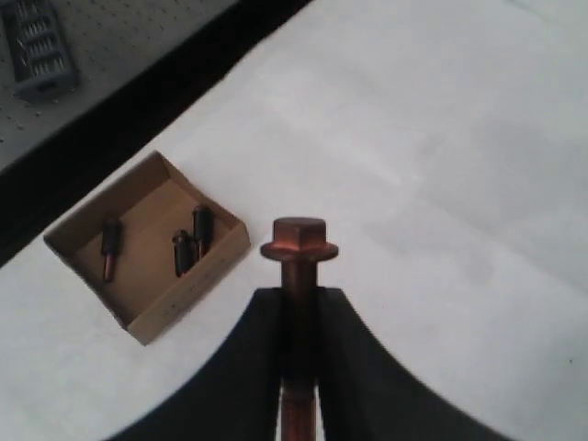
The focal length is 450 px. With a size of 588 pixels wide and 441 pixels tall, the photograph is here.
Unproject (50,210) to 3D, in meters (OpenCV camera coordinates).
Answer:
(-0.290, 0.012, 0.544)

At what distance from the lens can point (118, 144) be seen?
59.0 cm

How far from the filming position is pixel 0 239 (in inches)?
20.83

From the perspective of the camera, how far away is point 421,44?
0.644m

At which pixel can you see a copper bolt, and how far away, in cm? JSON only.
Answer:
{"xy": [299, 245], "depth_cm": 10.9}

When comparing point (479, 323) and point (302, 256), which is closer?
point (302, 256)

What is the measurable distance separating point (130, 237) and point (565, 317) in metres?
0.461

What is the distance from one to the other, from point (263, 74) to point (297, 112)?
83 mm

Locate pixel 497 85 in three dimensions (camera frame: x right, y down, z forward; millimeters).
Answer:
(266, -151, 600)

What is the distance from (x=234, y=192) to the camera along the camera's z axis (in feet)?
1.768

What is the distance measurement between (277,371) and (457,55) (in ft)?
2.051

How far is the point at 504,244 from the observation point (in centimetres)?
49.1

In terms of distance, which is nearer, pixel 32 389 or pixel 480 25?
pixel 32 389

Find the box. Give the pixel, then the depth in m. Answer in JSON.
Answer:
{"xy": [198, 279], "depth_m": 0.456}

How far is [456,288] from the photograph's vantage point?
470 millimetres

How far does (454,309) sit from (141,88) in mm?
460

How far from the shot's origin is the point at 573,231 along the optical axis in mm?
494

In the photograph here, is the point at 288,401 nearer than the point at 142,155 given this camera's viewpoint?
Yes

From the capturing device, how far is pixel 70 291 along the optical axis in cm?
48.6
